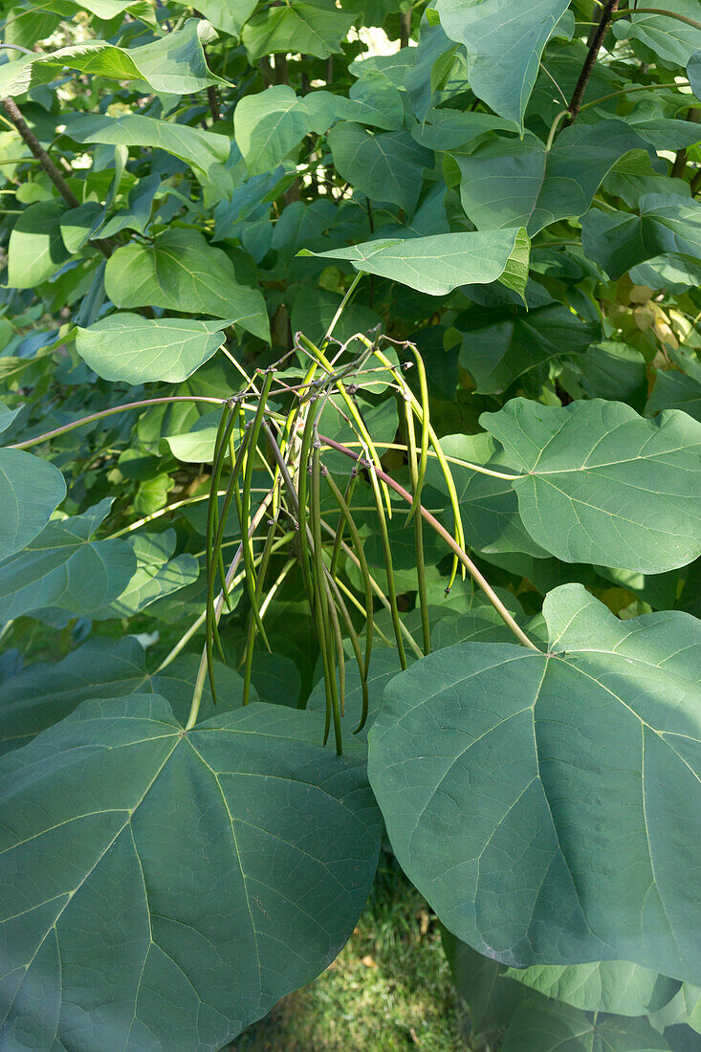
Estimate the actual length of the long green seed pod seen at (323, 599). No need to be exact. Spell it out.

twenty-two centimetres

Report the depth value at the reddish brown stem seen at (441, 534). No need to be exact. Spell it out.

eighty-one centimetres

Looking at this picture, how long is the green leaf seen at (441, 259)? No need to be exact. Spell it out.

eighteen centimetres

